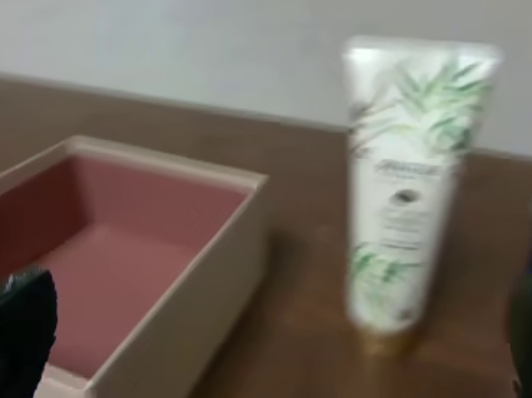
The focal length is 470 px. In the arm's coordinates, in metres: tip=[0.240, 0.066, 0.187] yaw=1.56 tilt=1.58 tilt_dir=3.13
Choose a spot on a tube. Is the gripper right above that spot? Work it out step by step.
Tube: at (418, 78)
Where the gripper would land: below the image
Error right in the image ≈ 0.073 m
Error up in the image ≈ 0.164 m
Image right, in the arm's axes = (cos(yaw), sin(yaw)) = (cos(1.56), sin(1.56)) = (0.011, 1.000)
Image up, in the arm's axes = (-sin(yaw), cos(yaw)) = (-1.000, 0.011)
Move = error right × image right + error up × image up = 0.073 × (0.011, 1.000) + 0.164 × (-1.000, 0.011) = (-0.163, 0.075) m
New position = tip + move = (0.240, 0.066) + (-0.163, 0.075) = (0.077, 0.141) m
Length of the move = √((-0.163)² + 0.075²) = 0.179 m
Lined up (within 0.02 m)? 0.179 ≥ 0.02, so no
